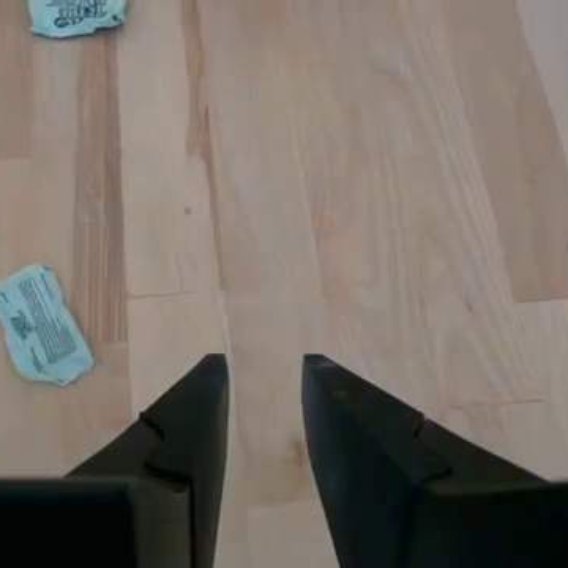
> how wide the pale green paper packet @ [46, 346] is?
3.1 cm
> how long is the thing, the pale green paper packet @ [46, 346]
5.7 cm
